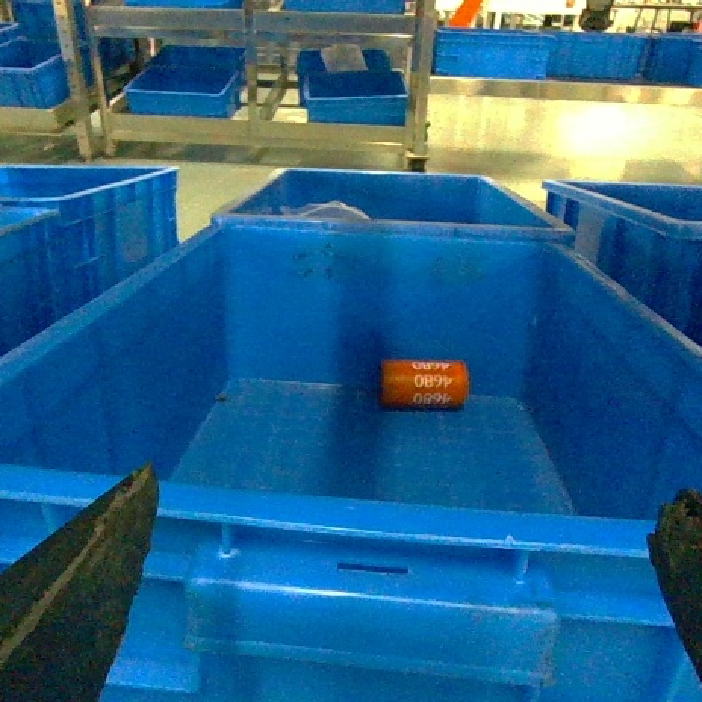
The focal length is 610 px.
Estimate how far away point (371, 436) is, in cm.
52.4
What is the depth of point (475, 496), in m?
0.453
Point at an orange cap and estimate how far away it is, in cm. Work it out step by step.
Position in the image: (424, 385)
Edge pixels: (380, 384), (469, 384)
Span in pixels = 469 - 380 = 89 px
Actual span ≈ 8.0 cm
Distance from the camera = focal length * actual span / span in pixels = 610 * 8.0 / 89 = 54.8 cm
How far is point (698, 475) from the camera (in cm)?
27.4
